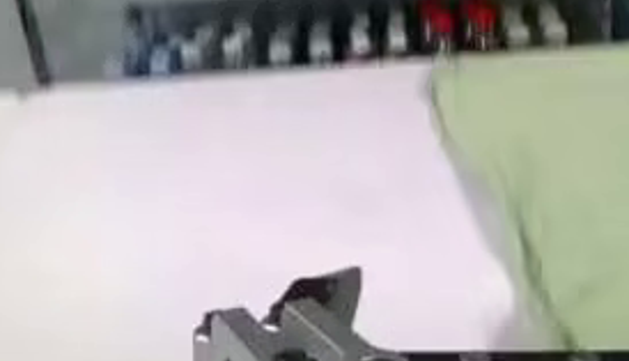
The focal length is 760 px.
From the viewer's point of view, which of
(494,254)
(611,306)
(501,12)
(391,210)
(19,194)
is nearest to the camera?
(611,306)

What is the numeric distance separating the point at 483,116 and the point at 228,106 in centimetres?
19.7

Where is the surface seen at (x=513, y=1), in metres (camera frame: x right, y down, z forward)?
(0.400, -0.361, 1.470)

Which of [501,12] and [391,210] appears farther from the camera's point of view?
[501,12]

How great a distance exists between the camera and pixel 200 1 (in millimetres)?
1586

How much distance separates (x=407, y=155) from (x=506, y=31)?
3.051 ft

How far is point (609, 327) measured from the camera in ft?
1.08

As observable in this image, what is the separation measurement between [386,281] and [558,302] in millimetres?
87

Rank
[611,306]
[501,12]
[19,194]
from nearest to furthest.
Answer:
[611,306]
[19,194]
[501,12]

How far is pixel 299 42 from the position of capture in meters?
1.46

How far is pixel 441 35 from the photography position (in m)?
1.33

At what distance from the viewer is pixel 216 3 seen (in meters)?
1.57

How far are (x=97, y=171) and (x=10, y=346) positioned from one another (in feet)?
0.53

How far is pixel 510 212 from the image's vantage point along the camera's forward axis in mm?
421

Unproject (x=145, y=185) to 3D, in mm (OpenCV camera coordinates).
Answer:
(-102, 1, 509)

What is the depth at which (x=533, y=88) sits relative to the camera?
0.56 meters

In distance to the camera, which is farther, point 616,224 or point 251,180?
point 251,180

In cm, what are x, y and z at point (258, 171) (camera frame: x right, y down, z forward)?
(-3.3, -0.7, 50.3)

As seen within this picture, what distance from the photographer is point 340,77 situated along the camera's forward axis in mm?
624

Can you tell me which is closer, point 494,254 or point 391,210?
point 494,254

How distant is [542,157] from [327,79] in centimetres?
21.5

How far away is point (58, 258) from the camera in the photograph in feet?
1.48

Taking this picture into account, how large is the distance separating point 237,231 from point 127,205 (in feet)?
0.26
